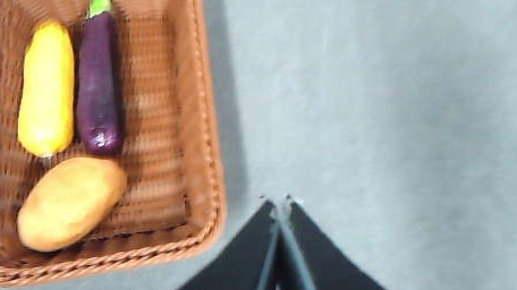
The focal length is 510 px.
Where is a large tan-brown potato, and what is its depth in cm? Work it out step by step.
Pixel: (71, 201)
Edges: (42, 177), (94, 228)
Apparent size = √((94 - 42)² + (228 - 177)²) = 73 px
True size ≈ 5.7 cm
Distance = focal length · true size / apparent size = 510 · 5.7 / 73 = 39.8 cm
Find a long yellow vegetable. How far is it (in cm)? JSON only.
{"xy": [47, 87], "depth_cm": 45.4}
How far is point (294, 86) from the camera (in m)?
0.532
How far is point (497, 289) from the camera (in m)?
0.472
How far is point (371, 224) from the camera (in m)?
0.484
